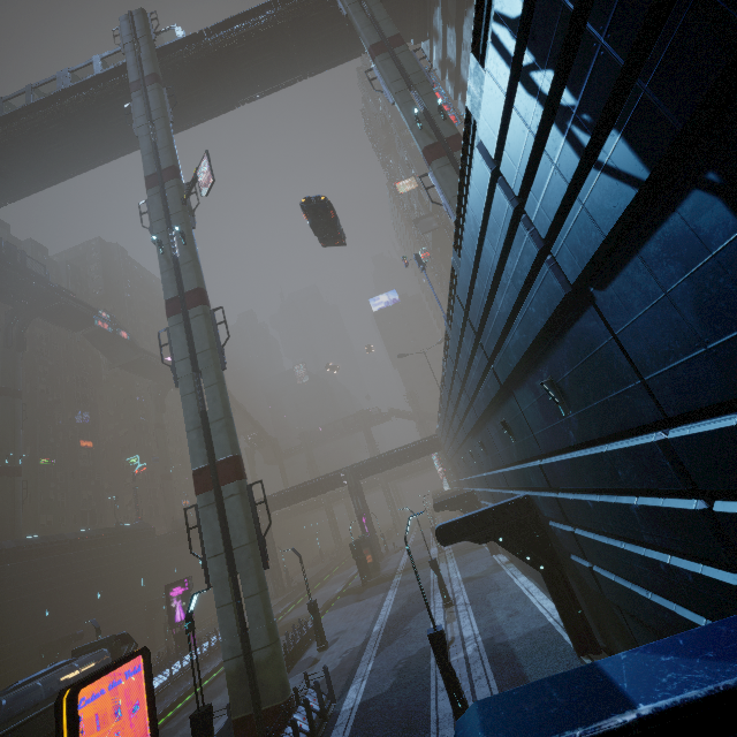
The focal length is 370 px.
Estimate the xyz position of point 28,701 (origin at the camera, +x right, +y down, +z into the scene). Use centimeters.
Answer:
(-1577, 1545, 1708)

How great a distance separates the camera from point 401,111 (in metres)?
20.7

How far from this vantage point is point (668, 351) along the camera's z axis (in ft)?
15.1

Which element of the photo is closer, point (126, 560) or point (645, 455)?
point (645, 455)

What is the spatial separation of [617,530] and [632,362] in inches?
156

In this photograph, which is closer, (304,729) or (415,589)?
(304,729)

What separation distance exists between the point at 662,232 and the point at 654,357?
168 centimetres

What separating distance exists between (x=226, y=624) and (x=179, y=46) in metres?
38.0

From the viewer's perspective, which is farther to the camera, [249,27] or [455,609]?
[249,27]

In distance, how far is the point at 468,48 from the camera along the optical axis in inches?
1133

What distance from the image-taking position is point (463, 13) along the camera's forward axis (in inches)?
1133

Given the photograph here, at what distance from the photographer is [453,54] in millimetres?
31438

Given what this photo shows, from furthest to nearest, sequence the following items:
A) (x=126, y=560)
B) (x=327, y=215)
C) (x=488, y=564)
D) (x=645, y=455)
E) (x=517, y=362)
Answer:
(x=126, y=560) > (x=488, y=564) > (x=327, y=215) > (x=517, y=362) > (x=645, y=455)

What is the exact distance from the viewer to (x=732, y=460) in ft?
13.1

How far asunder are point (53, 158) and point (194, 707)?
140ft

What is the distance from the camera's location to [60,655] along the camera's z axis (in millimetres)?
31250

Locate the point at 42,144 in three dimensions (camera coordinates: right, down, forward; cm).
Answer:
(-2670, -1832, 3014)

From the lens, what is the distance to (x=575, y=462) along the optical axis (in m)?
8.13

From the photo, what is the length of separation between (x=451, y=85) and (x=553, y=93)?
122ft

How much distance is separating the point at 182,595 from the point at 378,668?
23.2 meters

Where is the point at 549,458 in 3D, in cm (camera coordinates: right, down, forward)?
(485, 242, 986)

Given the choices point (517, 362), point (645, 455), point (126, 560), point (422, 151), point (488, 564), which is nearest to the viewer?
point (645, 455)

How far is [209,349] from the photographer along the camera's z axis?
17.8 m
